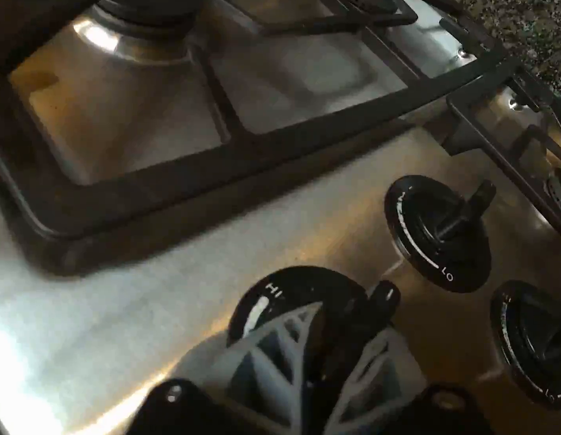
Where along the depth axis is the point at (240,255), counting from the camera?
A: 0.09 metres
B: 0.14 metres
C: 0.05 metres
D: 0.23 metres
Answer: B
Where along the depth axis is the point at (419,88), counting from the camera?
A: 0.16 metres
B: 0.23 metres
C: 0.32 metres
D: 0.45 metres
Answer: B
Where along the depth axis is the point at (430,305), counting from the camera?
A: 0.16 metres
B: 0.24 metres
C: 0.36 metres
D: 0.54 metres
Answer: A
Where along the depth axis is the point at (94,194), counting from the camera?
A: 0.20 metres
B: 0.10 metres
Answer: B
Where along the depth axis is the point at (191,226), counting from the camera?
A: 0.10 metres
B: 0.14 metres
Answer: B
